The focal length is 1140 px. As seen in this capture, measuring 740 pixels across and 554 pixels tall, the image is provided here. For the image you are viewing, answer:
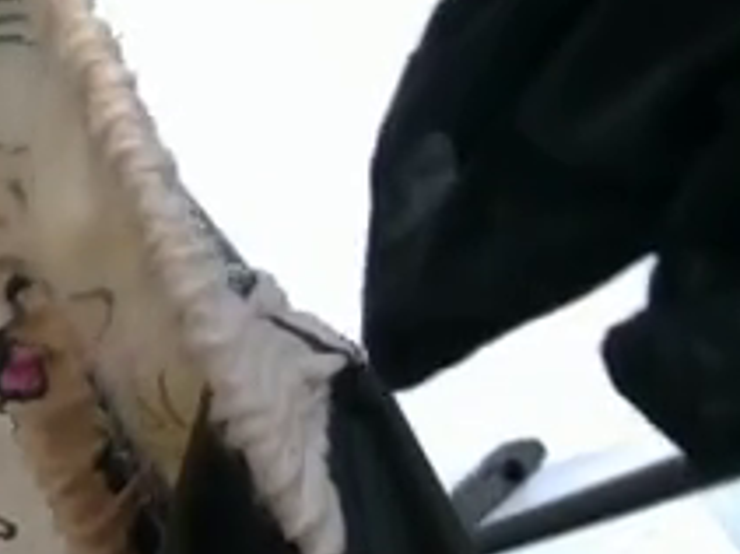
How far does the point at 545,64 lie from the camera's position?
56.0 cm

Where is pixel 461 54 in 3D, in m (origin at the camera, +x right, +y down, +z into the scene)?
(0.048, -0.123, 0.675)

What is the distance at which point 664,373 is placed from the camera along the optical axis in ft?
1.196

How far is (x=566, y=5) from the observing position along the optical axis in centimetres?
57.8

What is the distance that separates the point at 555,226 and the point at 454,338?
0.350ft

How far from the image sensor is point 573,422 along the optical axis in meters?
1.173

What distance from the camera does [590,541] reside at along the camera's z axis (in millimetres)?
1128

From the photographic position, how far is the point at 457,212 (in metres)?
0.622

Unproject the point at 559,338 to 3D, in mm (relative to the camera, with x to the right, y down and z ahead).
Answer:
(189, 64, 1207)

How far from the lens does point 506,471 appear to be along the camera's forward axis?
3.539ft

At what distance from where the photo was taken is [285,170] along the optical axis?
114.2 centimetres

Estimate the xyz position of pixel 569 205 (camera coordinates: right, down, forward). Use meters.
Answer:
(0.084, -0.030, 0.521)

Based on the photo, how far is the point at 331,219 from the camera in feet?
3.751
